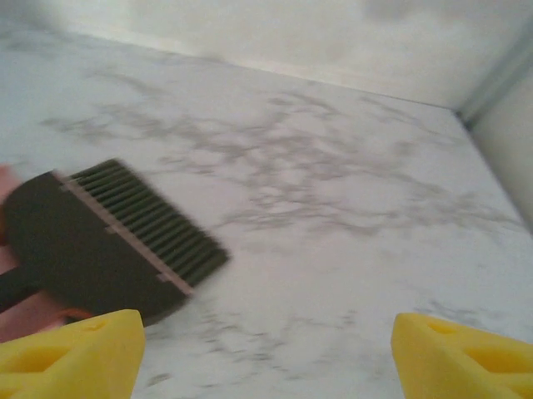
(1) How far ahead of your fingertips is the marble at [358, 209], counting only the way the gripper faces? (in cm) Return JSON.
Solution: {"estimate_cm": 24.5}
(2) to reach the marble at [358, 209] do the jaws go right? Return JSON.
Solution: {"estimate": true}
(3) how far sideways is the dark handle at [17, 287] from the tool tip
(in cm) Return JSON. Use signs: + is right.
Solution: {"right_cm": -14.9}
